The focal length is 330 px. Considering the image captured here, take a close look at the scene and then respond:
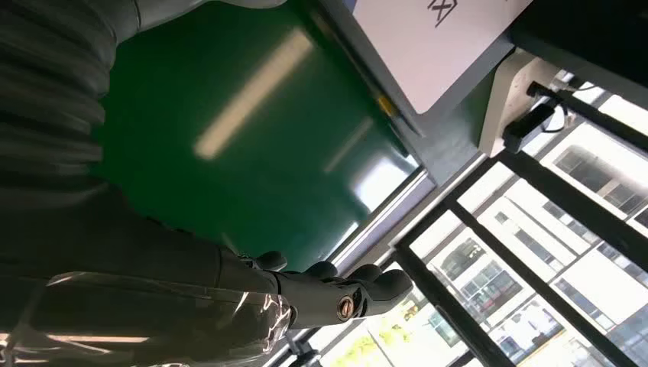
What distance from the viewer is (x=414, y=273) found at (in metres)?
3.16

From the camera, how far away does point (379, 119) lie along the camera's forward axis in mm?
516
